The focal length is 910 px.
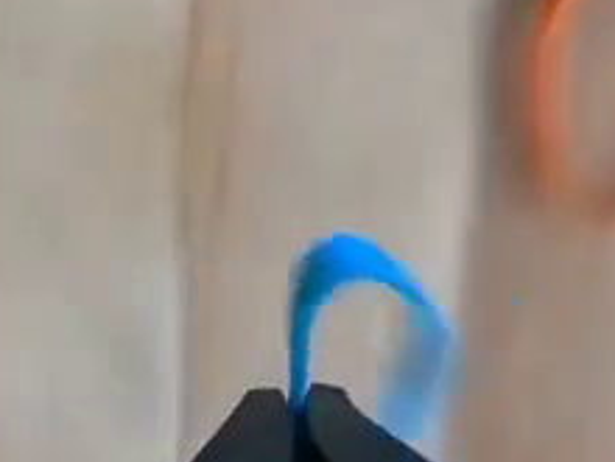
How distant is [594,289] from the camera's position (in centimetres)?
17.9

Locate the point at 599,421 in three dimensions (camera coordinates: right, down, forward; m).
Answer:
(0.058, 0.038, 0.188)

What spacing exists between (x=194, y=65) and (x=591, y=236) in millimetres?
81

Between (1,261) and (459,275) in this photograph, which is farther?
(459,275)

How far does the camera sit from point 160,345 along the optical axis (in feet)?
0.53

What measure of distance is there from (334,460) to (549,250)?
0.335 ft

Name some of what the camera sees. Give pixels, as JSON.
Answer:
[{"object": "blue rubber band", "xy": [362, 312]}]

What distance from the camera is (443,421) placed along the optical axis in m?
0.18

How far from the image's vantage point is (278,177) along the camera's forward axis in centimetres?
15.8

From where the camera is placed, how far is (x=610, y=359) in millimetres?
184

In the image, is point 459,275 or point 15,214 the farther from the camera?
point 459,275

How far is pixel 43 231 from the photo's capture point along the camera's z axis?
0.493 ft

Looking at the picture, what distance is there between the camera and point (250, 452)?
0.08m

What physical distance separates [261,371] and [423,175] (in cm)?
4.6

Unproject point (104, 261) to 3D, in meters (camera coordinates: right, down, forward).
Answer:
(-0.035, 0.005, 0.154)

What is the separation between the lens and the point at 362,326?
0.556 ft

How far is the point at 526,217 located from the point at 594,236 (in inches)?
0.57
